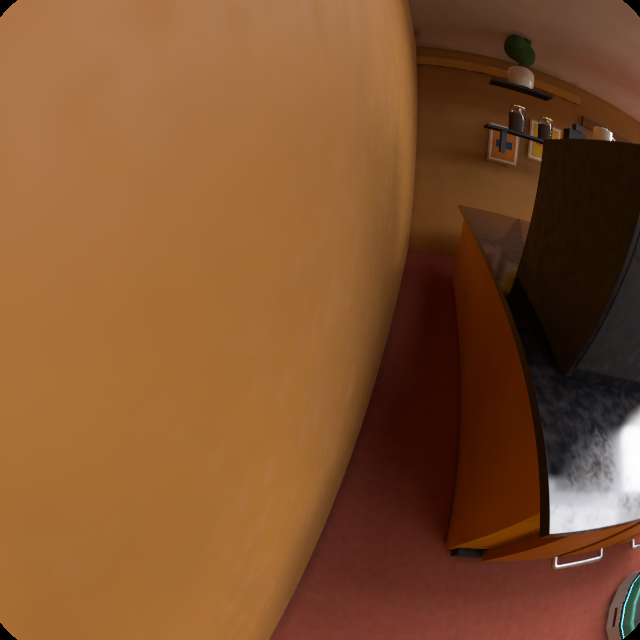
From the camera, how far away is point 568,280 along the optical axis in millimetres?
664

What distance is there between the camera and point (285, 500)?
36.6cm

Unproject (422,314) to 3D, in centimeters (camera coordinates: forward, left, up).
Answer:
(251.1, -102.0, 5.5)

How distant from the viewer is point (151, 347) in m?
0.111

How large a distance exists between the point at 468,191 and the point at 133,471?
4117 millimetres

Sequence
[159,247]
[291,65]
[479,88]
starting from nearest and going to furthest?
[159,247]
[291,65]
[479,88]

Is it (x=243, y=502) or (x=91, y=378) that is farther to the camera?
(x=243, y=502)

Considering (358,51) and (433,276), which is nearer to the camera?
(358,51)

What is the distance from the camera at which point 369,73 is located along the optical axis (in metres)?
0.353

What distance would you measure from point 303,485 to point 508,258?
5.680ft

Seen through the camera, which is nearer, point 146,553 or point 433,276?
point 146,553

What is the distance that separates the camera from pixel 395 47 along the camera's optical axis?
1.938 feet

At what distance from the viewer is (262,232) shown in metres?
0.185

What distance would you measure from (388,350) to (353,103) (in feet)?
6.500

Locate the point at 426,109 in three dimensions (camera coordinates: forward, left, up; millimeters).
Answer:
(2569, -1425, 2817)

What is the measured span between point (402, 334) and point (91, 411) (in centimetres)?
235.8

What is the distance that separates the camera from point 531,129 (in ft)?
6.761

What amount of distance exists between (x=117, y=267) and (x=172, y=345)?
5.3cm

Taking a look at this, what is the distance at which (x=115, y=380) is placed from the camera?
92 mm

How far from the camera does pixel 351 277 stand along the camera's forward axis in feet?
1.597

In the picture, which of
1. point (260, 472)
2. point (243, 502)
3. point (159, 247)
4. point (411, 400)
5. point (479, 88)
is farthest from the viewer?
point (479, 88)

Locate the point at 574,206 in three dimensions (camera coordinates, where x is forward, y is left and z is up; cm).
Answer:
(59.5, -94.5, 42.1)

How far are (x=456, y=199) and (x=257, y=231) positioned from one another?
12.979 feet
